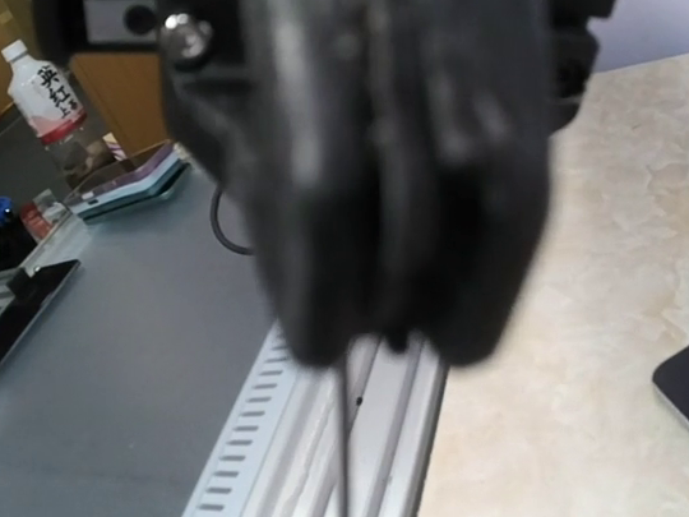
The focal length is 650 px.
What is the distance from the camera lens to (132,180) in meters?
0.70

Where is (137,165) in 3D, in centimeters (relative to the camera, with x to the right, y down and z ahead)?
(-23.7, -10.7, 72.1)

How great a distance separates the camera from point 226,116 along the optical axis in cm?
6.9

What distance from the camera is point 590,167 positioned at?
44.4cm

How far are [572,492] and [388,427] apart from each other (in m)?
0.10

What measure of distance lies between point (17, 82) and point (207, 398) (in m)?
0.58

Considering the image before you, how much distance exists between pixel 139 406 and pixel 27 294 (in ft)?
1.02

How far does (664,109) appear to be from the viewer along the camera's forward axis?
1.521 feet

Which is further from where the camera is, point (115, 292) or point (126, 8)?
point (115, 292)

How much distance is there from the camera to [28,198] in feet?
11.32

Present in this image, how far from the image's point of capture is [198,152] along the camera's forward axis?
0.266ft

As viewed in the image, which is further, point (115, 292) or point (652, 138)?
point (115, 292)

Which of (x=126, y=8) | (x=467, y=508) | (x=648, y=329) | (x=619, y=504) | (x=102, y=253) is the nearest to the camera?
(x=126, y=8)

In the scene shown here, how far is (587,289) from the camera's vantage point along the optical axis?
35.5cm

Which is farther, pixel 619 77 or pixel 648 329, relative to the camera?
pixel 619 77

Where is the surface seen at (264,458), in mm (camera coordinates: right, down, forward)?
(-44, 111, 350)

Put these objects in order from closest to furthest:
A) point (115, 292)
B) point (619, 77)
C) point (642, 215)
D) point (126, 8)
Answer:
1. point (126, 8)
2. point (642, 215)
3. point (619, 77)
4. point (115, 292)

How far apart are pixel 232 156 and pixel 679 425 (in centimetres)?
26.9

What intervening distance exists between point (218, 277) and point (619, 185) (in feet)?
1.04

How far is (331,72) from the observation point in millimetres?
30

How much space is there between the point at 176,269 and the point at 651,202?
0.40 m

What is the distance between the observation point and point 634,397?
28.7 centimetres

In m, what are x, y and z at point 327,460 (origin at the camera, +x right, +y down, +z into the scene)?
(-0.009, 0.106, 0.332)
